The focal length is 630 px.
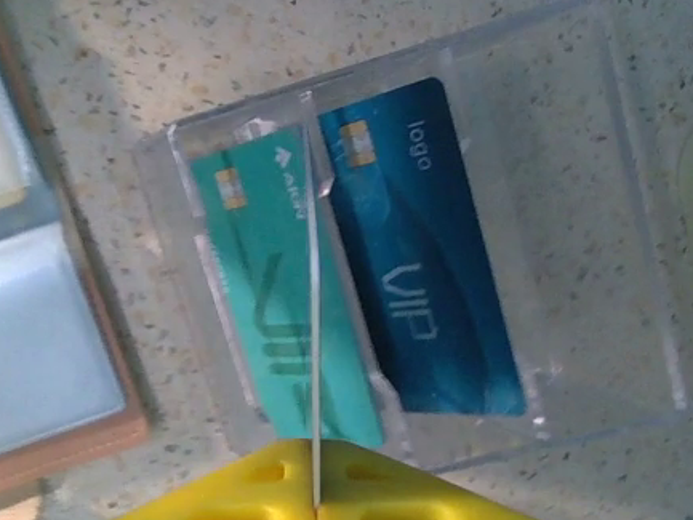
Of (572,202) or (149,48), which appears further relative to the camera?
(572,202)

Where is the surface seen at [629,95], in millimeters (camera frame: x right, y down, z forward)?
(93, -54, 209)

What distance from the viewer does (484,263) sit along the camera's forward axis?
15.1 centimetres

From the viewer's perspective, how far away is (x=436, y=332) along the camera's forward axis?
6.43 inches

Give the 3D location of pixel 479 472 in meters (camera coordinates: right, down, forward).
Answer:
(0.046, 0.073, 0.221)

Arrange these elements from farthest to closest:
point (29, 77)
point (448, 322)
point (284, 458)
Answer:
point (29, 77), point (448, 322), point (284, 458)

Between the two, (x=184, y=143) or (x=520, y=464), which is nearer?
(x=184, y=143)

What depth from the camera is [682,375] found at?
22.7 cm

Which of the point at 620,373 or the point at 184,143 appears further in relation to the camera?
the point at 620,373

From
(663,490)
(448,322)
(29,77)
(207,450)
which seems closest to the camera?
(448,322)

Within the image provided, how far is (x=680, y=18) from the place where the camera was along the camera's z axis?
20.7cm

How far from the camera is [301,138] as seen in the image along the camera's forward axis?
0.149m

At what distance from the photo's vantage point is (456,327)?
16.0cm

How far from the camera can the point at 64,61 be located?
182mm

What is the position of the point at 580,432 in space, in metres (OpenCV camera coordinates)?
(0.081, 0.060, 0.224)

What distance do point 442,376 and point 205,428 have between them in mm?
85

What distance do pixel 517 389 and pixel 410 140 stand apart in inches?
2.60

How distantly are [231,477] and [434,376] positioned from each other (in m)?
0.098

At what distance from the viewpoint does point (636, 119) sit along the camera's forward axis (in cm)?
21.0

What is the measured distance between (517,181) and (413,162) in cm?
6.9

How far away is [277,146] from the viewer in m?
0.153

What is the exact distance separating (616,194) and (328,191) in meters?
0.112
